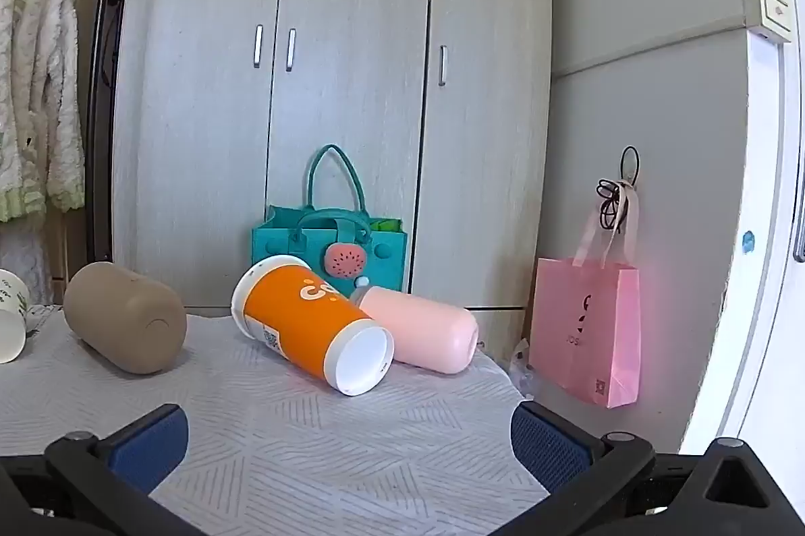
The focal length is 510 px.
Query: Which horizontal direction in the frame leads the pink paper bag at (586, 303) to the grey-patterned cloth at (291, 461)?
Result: left
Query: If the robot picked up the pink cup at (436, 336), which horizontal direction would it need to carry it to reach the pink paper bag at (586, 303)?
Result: right
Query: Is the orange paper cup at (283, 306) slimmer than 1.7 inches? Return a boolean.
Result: false
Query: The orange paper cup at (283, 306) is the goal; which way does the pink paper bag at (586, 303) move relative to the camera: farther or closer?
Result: closer
